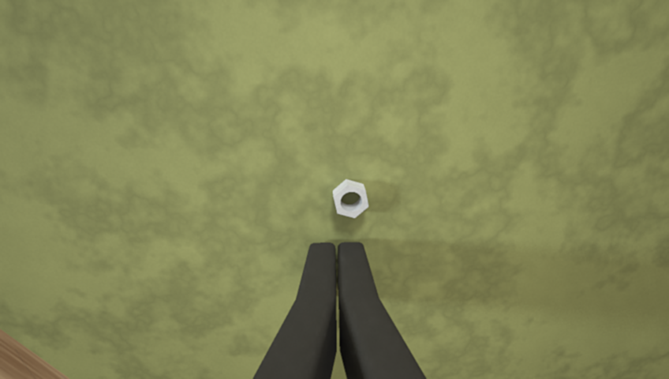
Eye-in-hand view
how far away is the spot at x=584, y=378 from the nut near x=353, y=207
13.2 cm
At what distance from the camera does the spot at x=127, y=121 appear?
9.1 cm
Find the depth of the nut near x=353, y=207.
10.1 cm
If I'm looking through this camera, how far away is the spot at x=267, y=282?
11.3 cm
